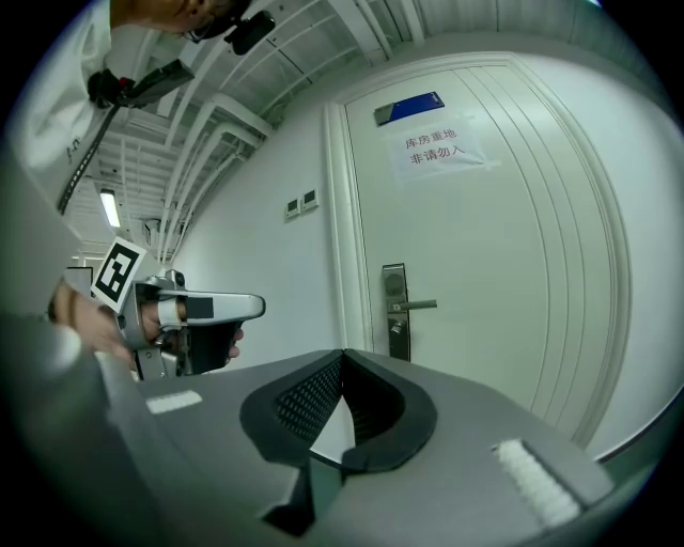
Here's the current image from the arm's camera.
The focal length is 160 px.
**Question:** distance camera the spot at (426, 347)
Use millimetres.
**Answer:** It's about 445 mm away.

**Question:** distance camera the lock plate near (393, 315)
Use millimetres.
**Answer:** It's about 494 mm away.

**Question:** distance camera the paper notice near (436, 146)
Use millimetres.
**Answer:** It's about 421 mm away.

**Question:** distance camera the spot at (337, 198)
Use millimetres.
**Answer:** It's about 592 mm away.

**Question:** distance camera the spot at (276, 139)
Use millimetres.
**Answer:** It's about 885 mm away.

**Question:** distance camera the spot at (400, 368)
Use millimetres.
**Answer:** It's about 78 mm away.

